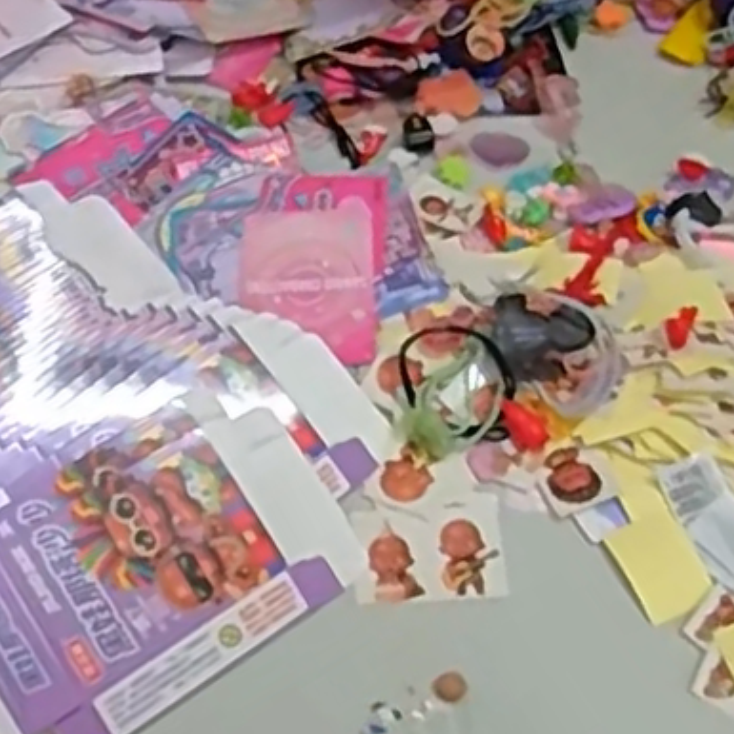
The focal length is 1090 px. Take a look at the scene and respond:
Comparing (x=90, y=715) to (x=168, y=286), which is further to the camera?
(x=168, y=286)

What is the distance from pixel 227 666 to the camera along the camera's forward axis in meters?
0.406

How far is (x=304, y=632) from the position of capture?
41.5 centimetres

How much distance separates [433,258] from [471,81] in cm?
14.2

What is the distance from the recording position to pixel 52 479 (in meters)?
0.407

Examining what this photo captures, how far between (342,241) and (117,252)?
110mm

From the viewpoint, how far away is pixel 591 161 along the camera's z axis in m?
0.568

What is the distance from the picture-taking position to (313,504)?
433mm

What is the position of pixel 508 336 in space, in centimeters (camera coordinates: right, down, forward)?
(6.1, -1.3, 47.3)

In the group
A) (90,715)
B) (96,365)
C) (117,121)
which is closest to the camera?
(90,715)

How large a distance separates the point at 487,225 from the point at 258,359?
0.149 metres

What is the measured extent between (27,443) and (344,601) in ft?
0.447

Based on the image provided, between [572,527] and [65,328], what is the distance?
0.221 meters

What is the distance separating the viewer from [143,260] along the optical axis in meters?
0.463

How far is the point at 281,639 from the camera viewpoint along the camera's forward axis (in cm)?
41.3

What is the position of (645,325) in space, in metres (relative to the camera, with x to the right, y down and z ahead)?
(0.122, -0.018, 0.481)

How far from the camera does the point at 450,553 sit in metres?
0.437

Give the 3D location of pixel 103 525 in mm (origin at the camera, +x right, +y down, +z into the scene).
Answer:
(-98, 59, 404)

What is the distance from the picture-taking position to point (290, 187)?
1.753 ft

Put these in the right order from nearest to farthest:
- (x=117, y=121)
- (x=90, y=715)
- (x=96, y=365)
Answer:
(x=90, y=715) → (x=96, y=365) → (x=117, y=121)

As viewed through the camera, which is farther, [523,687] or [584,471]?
[584,471]

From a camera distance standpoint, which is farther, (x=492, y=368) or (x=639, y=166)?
(x=639, y=166)

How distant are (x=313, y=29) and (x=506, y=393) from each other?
0.871 ft
